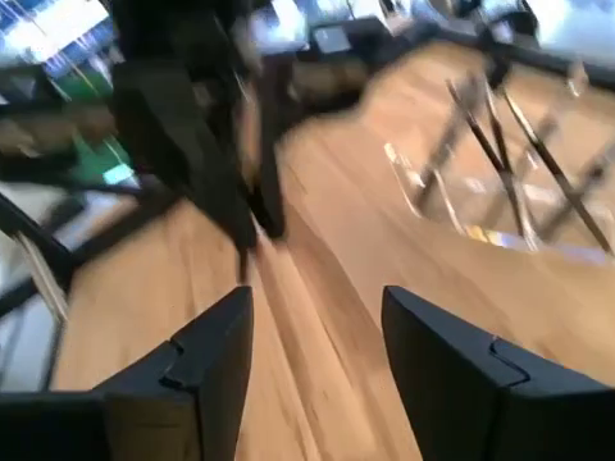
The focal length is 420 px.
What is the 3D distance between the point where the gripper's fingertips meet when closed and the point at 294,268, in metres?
0.36

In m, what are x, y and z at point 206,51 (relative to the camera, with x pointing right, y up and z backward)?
(-0.043, 0.076, -0.173)

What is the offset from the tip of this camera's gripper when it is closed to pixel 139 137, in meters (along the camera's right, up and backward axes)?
(-0.072, 0.056, -0.054)

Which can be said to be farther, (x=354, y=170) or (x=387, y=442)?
(x=354, y=170)

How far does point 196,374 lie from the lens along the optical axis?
0.06m

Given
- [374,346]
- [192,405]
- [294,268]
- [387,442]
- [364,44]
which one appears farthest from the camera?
[294,268]

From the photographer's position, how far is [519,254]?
1.160 ft

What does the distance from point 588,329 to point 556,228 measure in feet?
0.29

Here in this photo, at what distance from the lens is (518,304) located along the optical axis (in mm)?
325

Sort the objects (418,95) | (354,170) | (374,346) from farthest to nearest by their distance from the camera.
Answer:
(418,95) > (354,170) > (374,346)

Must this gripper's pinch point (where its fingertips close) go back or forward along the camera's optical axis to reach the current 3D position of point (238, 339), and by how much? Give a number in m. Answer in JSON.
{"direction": "back", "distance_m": 0.027}

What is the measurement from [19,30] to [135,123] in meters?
3.57

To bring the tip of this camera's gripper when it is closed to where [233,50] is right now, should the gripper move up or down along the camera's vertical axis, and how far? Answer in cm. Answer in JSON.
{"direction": "up", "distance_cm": 9.2}

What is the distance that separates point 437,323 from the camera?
0.08 metres

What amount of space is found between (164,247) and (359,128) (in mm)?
342

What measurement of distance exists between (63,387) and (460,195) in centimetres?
52.5

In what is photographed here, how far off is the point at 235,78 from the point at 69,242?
0.69m

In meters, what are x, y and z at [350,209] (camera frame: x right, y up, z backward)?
(0.049, 0.025, -0.489)

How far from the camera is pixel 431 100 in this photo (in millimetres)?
566

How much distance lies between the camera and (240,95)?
0.17m

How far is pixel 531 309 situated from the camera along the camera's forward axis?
0.32 m

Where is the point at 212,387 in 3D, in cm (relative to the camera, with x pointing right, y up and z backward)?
(-1.5, -2.4, -6.4)

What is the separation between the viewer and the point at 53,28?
287.3cm

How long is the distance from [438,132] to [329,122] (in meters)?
0.20

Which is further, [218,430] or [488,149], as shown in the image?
[488,149]

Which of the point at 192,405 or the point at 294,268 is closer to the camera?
the point at 192,405

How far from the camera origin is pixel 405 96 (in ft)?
1.97
